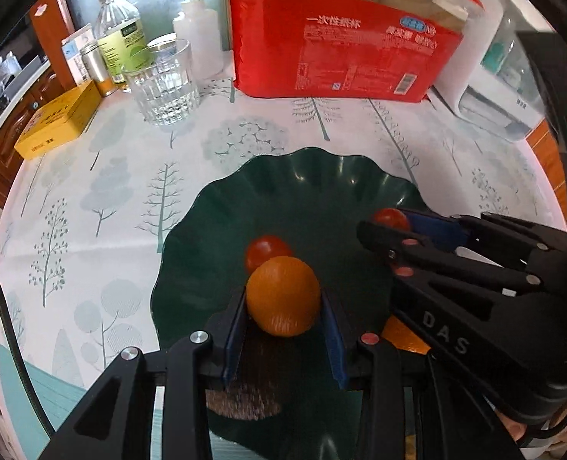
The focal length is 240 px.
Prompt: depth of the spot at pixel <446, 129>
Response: 266 mm

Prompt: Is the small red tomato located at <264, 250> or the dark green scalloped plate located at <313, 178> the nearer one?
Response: the small red tomato

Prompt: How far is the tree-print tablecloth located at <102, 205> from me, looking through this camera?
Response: 190 mm

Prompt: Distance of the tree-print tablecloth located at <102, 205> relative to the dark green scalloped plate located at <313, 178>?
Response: 212 mm

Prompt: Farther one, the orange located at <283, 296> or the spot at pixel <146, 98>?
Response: the spot at pixel <146, 98>

